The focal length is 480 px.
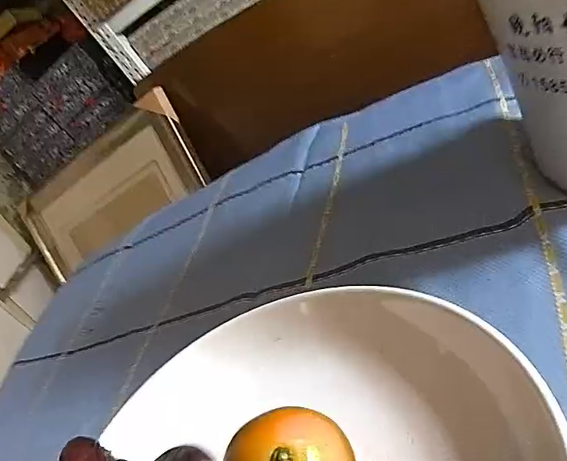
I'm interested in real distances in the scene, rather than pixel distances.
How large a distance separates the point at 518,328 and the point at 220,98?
3.372 feet

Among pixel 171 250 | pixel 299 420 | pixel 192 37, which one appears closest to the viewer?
pixel 299 420

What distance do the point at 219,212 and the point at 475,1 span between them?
75.5cm

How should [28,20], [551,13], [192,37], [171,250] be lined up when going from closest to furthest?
[551,13]
[171,250]
[192,37]
[28,20]

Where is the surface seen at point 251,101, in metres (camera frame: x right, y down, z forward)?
(-0.074, -0.308, 1.116)

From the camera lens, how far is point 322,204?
0.405 meters

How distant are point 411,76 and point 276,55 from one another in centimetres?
30.0

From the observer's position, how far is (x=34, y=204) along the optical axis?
1405 mm

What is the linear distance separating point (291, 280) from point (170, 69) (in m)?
0.941

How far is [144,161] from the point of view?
1.200 metres

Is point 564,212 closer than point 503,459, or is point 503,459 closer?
point 503,459

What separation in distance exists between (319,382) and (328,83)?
3.029 feet

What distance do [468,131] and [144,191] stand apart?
39.82 inches

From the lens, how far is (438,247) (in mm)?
284

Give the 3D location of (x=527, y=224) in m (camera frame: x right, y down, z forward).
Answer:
(0.139, -0.010, 0.253)

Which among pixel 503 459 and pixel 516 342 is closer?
pixel 503 459

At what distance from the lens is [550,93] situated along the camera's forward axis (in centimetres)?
22.2

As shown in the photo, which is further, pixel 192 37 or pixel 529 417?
pixel 192 37

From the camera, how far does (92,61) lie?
1.220 metres

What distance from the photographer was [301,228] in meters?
0.394

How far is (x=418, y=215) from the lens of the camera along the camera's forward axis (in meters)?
0.320

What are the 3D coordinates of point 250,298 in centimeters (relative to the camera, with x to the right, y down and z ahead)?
(-2.5, 5.0, 35.5)

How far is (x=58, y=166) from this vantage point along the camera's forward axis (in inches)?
56.70
